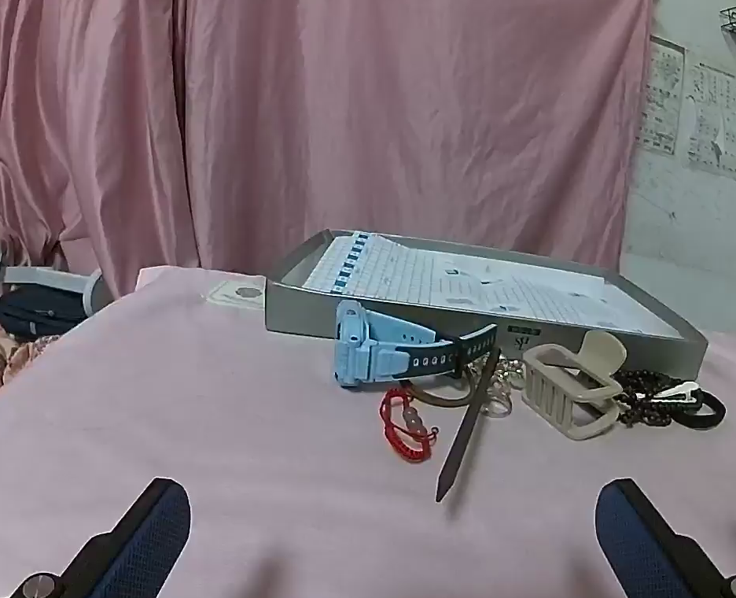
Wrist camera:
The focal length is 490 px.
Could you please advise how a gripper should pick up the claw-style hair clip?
Grip it gently across its sturdy body, taking care not to bend or snap its teeth.
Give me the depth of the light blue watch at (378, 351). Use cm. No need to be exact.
25
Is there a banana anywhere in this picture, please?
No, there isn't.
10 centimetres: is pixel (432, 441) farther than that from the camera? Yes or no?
yes
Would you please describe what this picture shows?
A shallow grey box holding printed papers sits on a pink-covered surface, with a watch, a red bracelet, a hair clip, a dark pointed stick and other small accessories in front of it and a pink curtain behind.
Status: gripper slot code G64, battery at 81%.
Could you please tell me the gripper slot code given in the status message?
The gripper slot code is G64.
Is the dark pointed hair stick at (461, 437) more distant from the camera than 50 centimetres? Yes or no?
no
